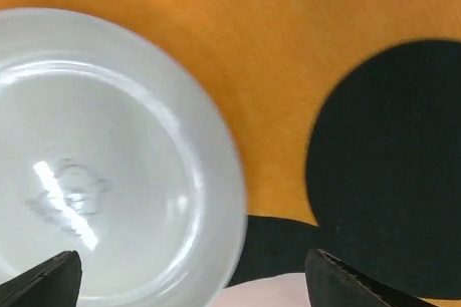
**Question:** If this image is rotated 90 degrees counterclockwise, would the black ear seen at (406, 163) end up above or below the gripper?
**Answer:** Above

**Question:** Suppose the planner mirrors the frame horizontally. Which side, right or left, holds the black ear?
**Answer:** Left

